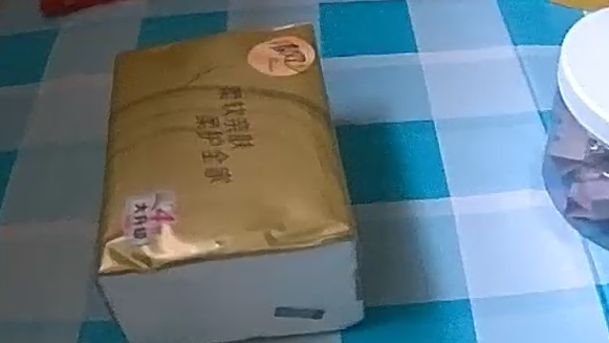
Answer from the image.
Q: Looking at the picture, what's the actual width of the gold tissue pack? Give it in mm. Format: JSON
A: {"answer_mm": 90}
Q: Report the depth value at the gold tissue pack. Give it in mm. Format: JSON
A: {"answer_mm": 288}
